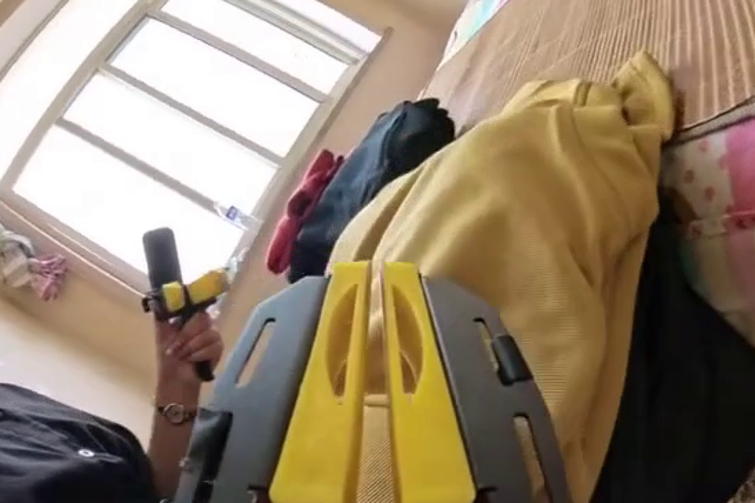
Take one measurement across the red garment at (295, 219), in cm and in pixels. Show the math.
Actual size: about 31.5 cm
Edges: (269, 271), (330, 152)
Size in the image = sqrt((330 - 269)^2 + (271 - 152)^2) = 134 px
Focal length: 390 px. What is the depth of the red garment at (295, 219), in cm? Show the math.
Depth = focal length * actual size / size in the image = 390 * 31.5 / 134 = 91.7 cm
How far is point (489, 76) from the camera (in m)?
0.674
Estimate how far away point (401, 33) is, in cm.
178.8
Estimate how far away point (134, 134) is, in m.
1.614
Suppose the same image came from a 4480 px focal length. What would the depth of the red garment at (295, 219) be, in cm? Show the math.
Depth = focal length * actual size / size in the image = 4480 * 31.5 / 134 = 1053.1 cm
